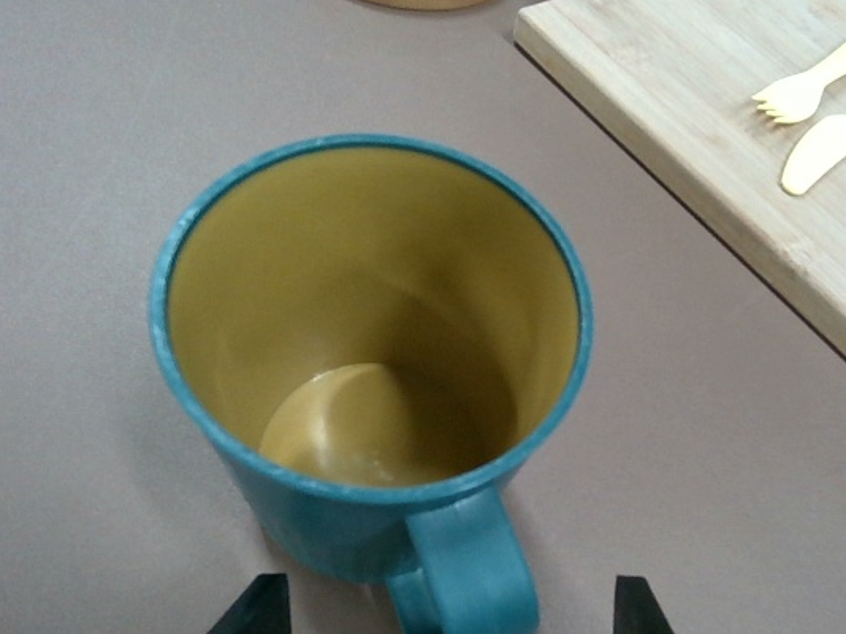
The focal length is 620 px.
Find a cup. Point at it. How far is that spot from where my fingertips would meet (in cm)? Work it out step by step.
Where the fingertips would meet: at (451, 616), depth ≈ 16.4 cm
Cup: at (376, 314), depth ≈ 18.6 cm
Ahead = object depth - fingertip depth = 18.6 - 16.4 = 2.2 cm
Right of the fingertips ≈ -2.4 cm
Down from the fingertips ≈ -8.3 cm
Distance = sqrt(ahead^2 + right^2 + down^2) = sqrt(2.2^2 + (-2.4)^2 + (-8.3)^2) = 8.9 cm
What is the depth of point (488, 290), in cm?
16.0
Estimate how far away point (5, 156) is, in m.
0.230
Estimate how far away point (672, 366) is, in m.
0.239
